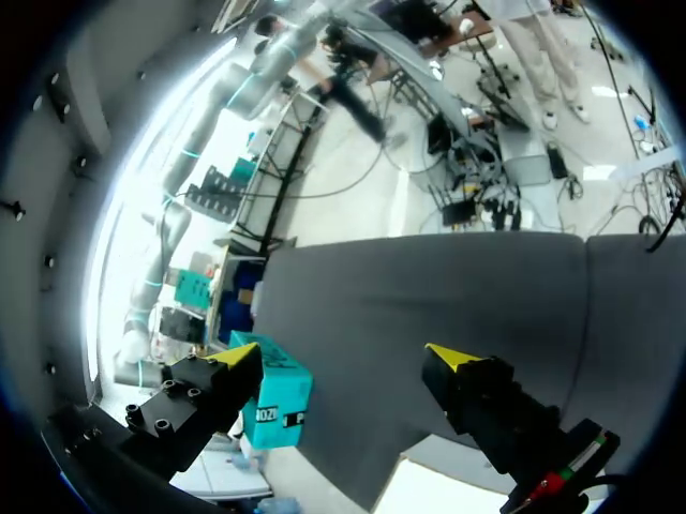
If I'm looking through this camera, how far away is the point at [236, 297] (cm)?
269.5
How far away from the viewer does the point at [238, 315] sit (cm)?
265.0
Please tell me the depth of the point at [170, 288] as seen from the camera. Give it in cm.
230.4
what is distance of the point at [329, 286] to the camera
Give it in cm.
66.1
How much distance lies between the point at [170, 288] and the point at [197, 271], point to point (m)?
0.475
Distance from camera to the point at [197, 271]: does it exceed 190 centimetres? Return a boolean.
true
